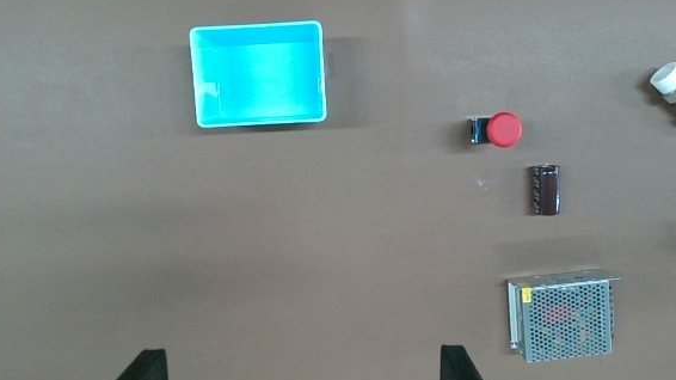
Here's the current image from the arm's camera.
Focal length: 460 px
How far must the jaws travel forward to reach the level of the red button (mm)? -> 351 millimetres
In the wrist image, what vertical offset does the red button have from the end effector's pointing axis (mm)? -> up 93 millimetres
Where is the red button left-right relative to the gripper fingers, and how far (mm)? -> right 196 millimetres
